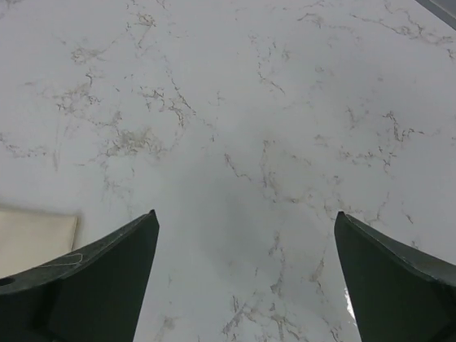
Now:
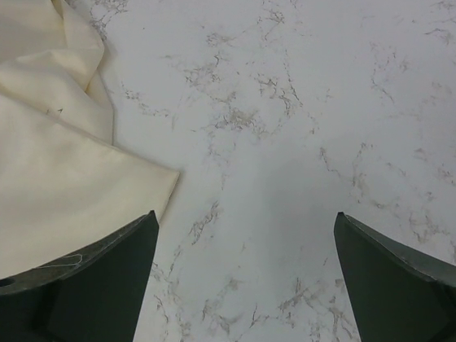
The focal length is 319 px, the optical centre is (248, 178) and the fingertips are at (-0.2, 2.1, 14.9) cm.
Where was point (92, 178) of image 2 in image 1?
out of view
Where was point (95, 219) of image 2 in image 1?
out of view
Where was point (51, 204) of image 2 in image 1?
out of view
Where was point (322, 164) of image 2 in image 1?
[229, 172]
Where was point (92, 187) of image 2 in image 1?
out of view
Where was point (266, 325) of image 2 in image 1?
out of view
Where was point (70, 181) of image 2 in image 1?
out of view
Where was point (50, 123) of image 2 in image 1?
out of view
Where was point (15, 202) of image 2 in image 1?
out of view
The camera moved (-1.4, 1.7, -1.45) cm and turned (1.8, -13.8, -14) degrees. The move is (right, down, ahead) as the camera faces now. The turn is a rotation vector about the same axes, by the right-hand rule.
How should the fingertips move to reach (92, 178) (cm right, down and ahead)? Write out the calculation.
Match in image 1: out of view, so can't triangulate
Depth by eye ≈ 29.7 cm
Right of the camera = (x - centre x) × depth / focal length = (92 - 248) × 29.7 / 319 = -14.5 cm
Down from the camera = (y - centre y) × depth / focal length = (178 - 178) × 29.7 / 319 = 0.0 cm
From the fingertips = (right, down, depth) - fingertips = (-14.5, 0.0, 29.7) - (-0.2, 2.1, 14.9) = (-14.3, -2.1, 14.8) cm
Between the fingers? no
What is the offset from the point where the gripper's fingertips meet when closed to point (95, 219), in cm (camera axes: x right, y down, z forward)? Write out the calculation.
Match in image 1: out of view, so can't triangulate
Depth by eye ≈ 28.1 cm
Right of the camera = (x - centre x) × depth / focal length = (95 - 248) × 28.1 / 319 = -13.5 cm
Down from the camera = (y - centre y) × depth / focal length = (219 - 178) × 28.1 / 319 = 3.6 cm
From the fingertips = (right, down, depth) - fingertips = (-13.5, 3.6, 28.1) - (-0.2, 2.1, 14.9) = (-13.3, 1.5, 13.2) cm
Between the fingers? no
